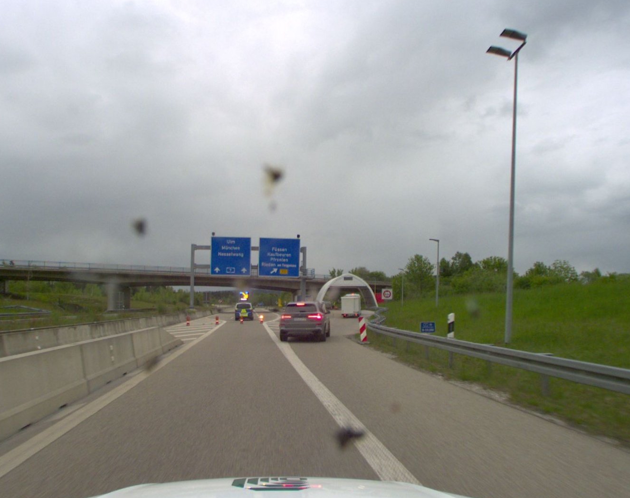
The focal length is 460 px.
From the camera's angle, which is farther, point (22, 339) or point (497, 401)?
point (22, 339)

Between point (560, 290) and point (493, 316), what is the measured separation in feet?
27.5

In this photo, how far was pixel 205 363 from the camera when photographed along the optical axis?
12.1 meters

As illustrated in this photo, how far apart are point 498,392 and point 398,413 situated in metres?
2.78

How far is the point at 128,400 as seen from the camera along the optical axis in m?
7.07

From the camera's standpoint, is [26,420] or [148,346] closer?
[26,420]

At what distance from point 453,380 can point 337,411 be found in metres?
4.11

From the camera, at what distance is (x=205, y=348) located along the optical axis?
53.6ft

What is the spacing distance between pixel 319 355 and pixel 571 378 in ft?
27.0

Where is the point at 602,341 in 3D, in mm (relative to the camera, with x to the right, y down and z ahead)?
(8188, 2698, 14141)

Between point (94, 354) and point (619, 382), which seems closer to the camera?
point (619, 382)

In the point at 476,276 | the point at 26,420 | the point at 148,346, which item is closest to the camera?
the point at 26,420

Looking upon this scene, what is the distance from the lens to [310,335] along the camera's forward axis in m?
18.8

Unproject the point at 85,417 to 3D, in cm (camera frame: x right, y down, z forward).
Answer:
(-320, 230, 587)

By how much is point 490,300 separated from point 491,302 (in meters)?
3.11

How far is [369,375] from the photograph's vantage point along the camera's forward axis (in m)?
9.91

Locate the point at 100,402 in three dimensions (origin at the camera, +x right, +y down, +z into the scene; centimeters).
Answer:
(-348, 243, 691)

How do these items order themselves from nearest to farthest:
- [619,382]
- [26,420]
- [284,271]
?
[26,420] → [619,382] → [284,271]

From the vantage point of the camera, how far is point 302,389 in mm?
8126

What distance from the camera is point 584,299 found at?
23547 mm

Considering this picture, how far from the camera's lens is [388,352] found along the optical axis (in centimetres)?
1527

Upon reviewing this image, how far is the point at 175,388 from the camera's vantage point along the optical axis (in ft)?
26.8

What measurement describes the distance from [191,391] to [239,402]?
130 centimetres
